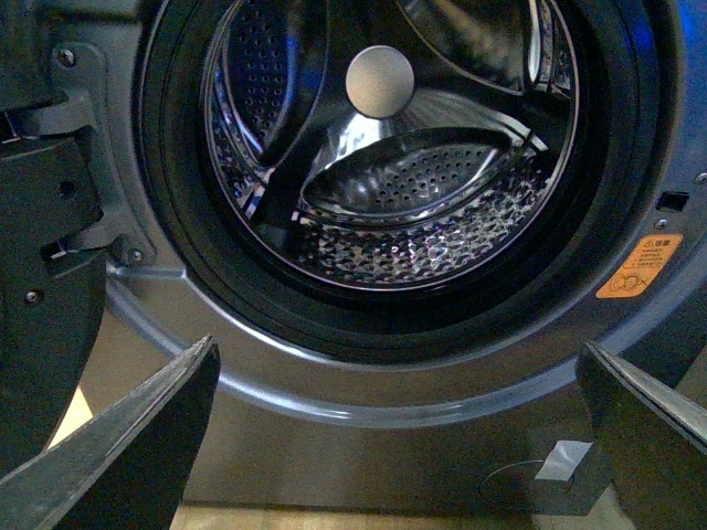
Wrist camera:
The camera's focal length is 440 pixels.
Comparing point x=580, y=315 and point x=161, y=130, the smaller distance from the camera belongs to point x=161, y=130.
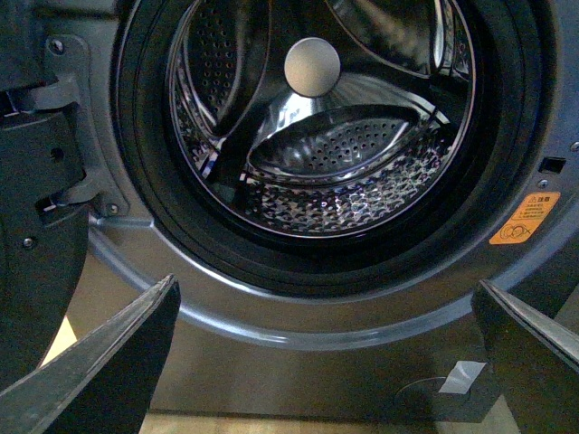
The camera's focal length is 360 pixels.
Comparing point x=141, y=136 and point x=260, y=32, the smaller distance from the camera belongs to point x=141, y=136.
